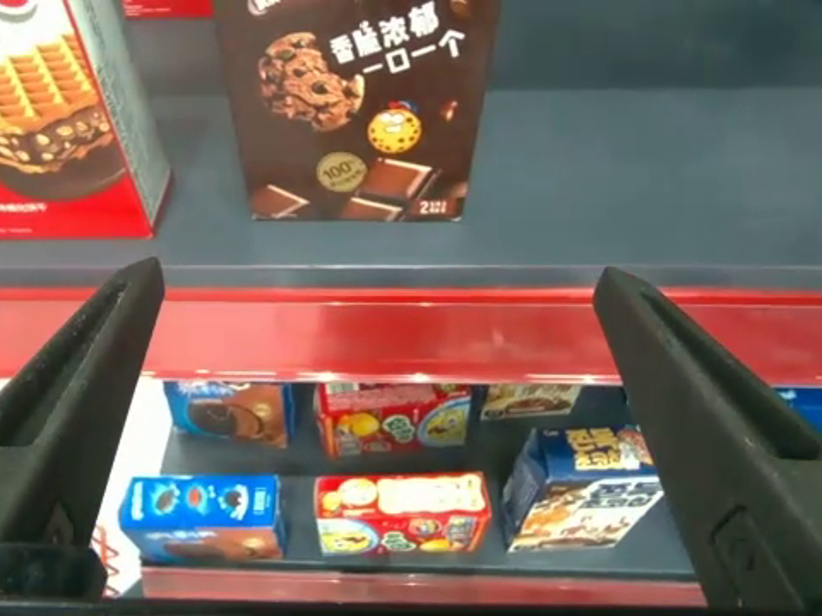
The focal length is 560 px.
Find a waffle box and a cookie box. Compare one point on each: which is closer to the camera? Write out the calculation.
Waffle box: pixel (355, 74), depth: about 18.7 cm
Cookie box: pixel (386, 514), depth: about 47.8 cm
Comparison: 18.7 < 47.8
Closer to the camera: waffle box
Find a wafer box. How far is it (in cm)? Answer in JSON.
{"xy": [583, 486], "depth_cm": 43.3}
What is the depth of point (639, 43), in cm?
33.2
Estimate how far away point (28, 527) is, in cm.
7.2
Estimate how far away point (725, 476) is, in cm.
8.4
